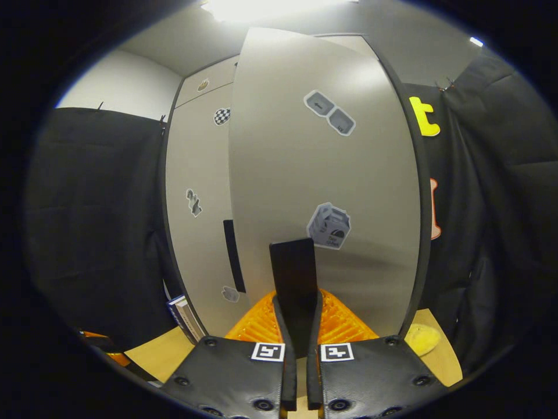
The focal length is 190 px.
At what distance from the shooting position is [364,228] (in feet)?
0.595

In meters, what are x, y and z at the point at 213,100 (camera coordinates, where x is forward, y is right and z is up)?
(0.334, -0.155, 0.275)

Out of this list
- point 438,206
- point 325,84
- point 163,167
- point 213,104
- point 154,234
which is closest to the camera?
point 325,84

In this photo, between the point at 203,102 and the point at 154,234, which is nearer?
the point at 203,102

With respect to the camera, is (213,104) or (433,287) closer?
(213,104)

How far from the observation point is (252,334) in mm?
85

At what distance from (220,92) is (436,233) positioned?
3.059 ft

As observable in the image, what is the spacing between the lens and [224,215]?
346 millimetres

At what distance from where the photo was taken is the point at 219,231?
0.354 m

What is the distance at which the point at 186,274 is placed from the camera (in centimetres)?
40.7

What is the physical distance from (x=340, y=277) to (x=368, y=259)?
39mm

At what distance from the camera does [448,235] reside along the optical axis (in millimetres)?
562

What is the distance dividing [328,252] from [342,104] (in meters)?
0.188

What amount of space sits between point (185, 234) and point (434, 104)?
4.011 feet

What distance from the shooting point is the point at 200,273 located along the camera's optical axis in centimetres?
38.8

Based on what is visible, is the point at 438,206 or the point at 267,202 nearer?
the point at 267,202

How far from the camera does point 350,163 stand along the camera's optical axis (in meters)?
0.177

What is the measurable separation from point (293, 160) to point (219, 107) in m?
0.287

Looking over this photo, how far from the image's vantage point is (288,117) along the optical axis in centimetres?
17.3

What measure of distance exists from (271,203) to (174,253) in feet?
1.225

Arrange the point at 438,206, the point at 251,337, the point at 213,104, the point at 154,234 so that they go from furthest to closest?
the point at 154,234, the point at 438,206, the point at 213,104, the point at 251,337

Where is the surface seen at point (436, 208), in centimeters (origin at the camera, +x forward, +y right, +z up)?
(58.1, 65.7, 0.9)

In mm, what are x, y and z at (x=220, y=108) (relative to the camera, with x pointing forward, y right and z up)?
(330, -132, 241)
